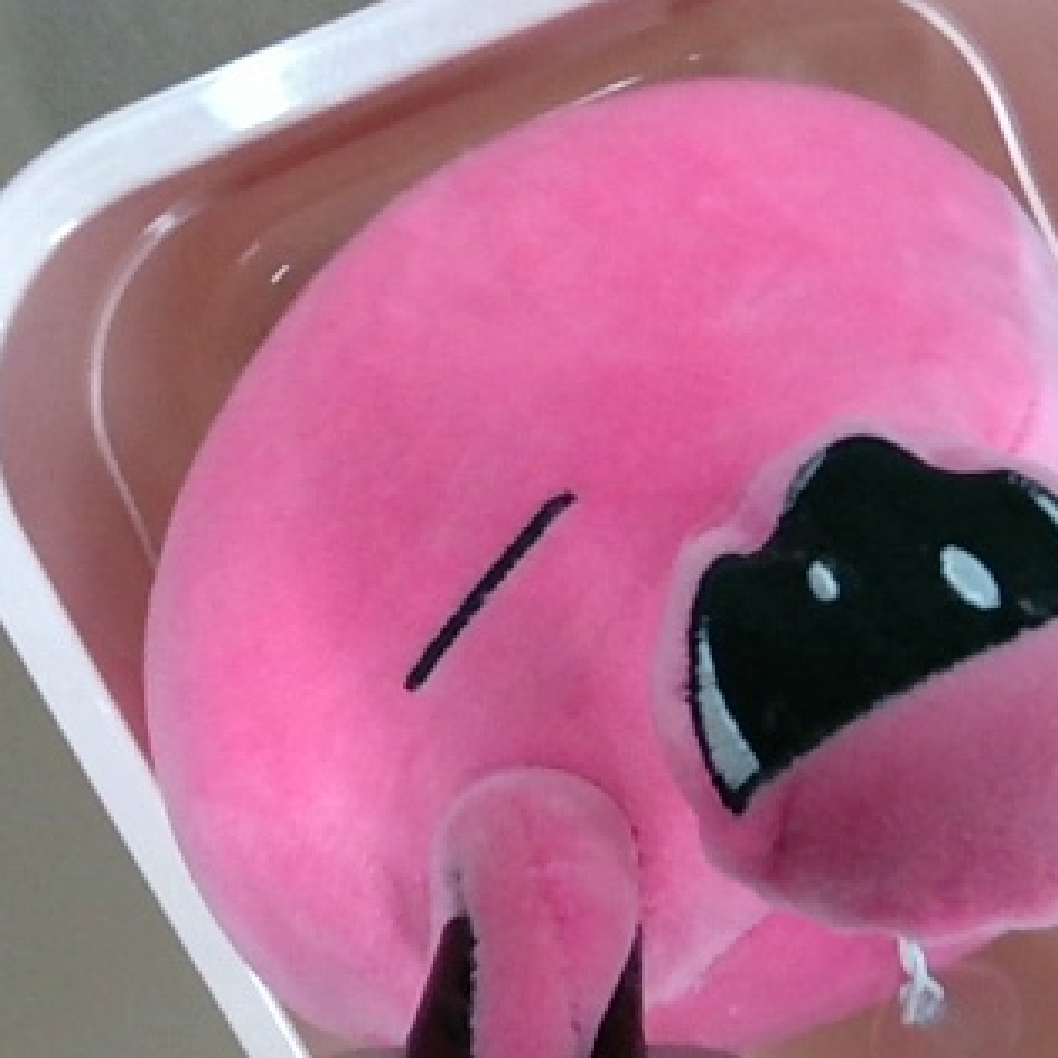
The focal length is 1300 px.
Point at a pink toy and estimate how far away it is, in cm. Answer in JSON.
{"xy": [643, 562], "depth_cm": 16.5}
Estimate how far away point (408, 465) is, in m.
0.181
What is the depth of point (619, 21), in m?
0.260
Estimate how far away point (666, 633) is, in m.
0.151
